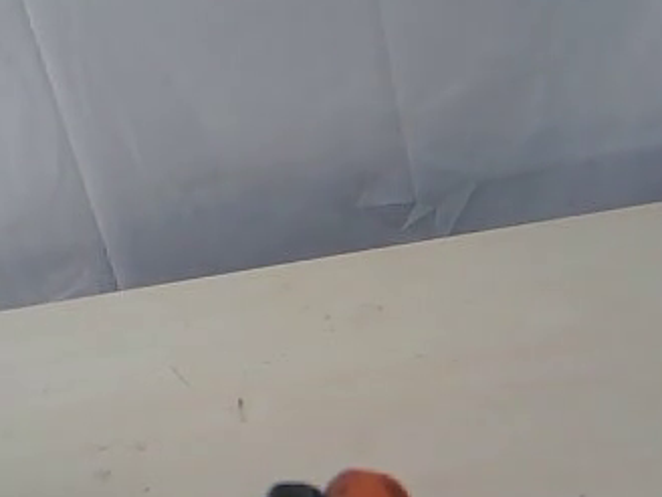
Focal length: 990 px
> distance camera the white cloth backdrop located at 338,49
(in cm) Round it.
61 cm.
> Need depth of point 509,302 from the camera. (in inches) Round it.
21 in.
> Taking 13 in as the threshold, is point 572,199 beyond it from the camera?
Yes.
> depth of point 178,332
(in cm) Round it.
58 cm.
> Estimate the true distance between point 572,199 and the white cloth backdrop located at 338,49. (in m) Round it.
0.18 m.
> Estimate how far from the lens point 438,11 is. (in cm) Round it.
60 cm.
